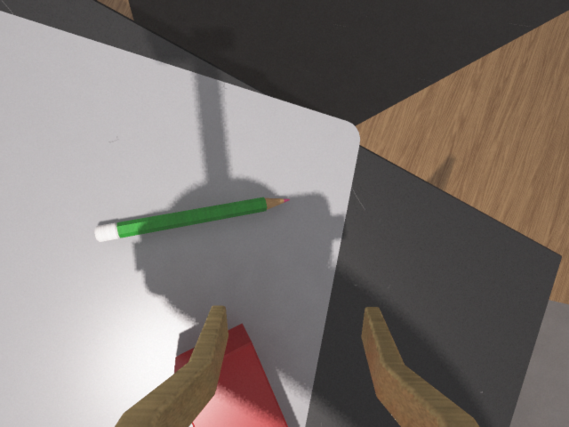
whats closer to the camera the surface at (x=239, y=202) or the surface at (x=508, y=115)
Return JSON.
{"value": "surface at (x=239, y=202)"}

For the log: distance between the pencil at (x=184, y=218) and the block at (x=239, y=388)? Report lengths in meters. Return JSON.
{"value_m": 0.098}

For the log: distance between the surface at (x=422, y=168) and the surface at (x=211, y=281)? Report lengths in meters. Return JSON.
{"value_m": 1.195}

